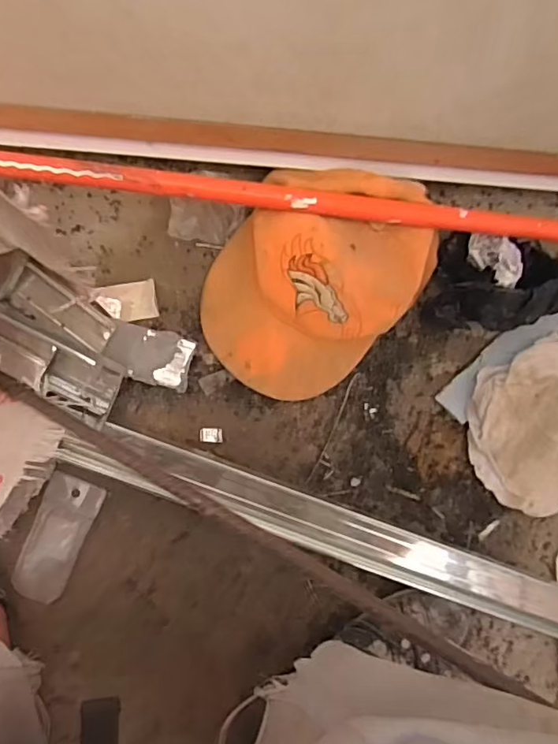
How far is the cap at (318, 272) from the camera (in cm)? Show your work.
Endpoints: (204, 281), (428, 281)
Real span ~ 21.3 cm
Span in the image = 428 - 204 = 224 px
Focal length ~ 560 px
Depth = focal length * real span / span in the image = 560 * 21.3 / 224 = 53.2 cm
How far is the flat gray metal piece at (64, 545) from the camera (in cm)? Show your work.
Endpoints: (81, 478), (28, 599)
Real span ~ 12.8 cm
Span in the image = sqrt((81 - 28)**2 + (599 - 478)**2) = 132 px
Depth = focal length * real span / span in the image = 560 * 12.8 / 132 = 54.3 cm
